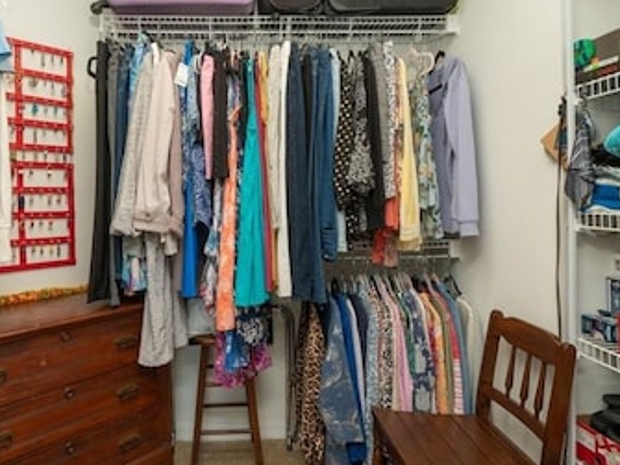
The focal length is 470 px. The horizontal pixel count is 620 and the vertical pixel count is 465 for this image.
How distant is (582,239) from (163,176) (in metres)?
1.30

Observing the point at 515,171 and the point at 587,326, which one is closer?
the point at 587,326

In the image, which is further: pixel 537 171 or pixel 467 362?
pixel 467 362

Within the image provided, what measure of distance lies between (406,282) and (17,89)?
1819 millimetres

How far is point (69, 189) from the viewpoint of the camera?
202cm

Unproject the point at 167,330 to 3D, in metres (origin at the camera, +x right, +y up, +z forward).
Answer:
(-0.57, -0.38, 1.84)

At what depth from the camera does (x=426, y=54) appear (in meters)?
2.05

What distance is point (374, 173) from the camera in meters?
1.81

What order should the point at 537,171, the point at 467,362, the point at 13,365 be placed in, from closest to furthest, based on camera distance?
the point at 13,365 < the point at 537,171 < the point at 467,362

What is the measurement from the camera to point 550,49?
158 cm

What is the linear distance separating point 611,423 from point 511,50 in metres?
1.18

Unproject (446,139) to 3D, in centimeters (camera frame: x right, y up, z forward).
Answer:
(52, 38, 199)

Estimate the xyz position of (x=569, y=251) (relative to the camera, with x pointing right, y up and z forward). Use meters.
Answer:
(0.69, -0.04, 1.47)

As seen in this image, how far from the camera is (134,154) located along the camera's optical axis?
5.42 feet

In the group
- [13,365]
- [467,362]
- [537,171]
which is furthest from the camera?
[467,362]

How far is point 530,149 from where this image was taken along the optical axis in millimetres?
1708

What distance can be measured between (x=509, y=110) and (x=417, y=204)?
0.45m

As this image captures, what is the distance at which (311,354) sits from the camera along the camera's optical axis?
79.6 inches

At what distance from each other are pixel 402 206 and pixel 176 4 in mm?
1223

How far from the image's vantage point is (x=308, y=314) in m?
2.05

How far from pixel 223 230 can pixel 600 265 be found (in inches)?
45.6

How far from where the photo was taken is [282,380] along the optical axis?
2475 millimetres

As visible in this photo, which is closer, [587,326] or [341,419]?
[587,326]
